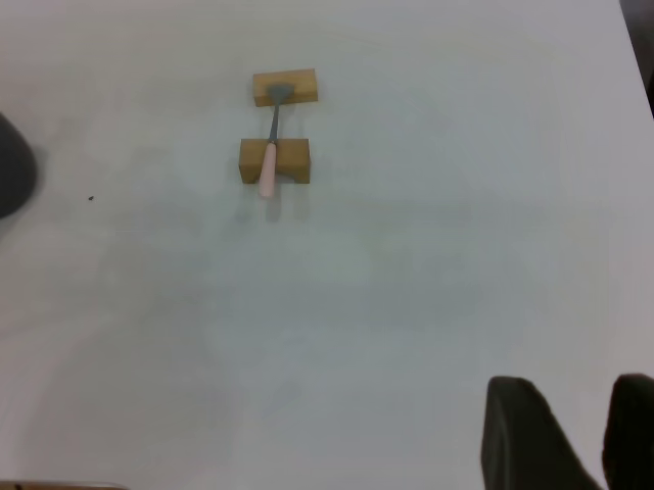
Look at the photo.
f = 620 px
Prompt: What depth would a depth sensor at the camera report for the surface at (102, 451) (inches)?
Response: 17.8

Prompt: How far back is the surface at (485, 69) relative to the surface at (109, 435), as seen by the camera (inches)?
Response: 6.9

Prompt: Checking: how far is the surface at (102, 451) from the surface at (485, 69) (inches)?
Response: 19.5

